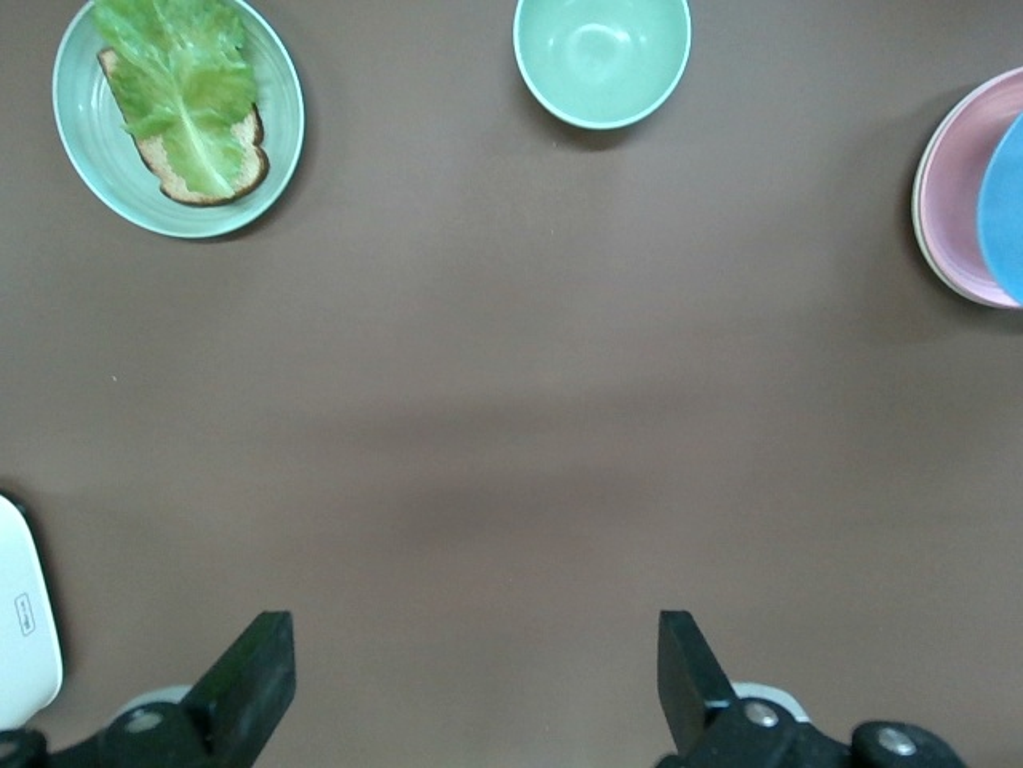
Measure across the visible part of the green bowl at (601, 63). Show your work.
Real size ≈ 12.8 cm
Edge pixels: (518, 64), (684, 64)
Size in the image = 684 - 518 = 166 px
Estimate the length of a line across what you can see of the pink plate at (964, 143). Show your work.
Real size ≈ 16.3 cm
Edge pixels: (966, 296), (968, 96)
Size in the image = √((968 - 966)² + (296 - 96)²) = 200 px
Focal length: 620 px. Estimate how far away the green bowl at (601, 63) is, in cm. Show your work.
Distance from the camera = focal length · real size / size in the image = 620 · 12.8 / 166 = 47.8 cm
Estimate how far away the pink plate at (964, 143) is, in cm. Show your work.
Distance from the camera = focal length · real size / size in the image = 620 · 16.3 / 200 = 50.5 cm
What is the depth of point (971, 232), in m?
0.537
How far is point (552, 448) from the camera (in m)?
0.579
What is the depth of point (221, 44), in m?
0.485
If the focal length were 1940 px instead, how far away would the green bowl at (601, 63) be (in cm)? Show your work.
Distance from the camera = focal length · real size / size in the image = 1940 · 12.8 / 166 = 149.6 cm
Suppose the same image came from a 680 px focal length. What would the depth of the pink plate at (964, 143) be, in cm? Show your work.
Distance from the camera = focal length · real size / size in the image = 680 · 16.3 / 200 = 55.4 cm
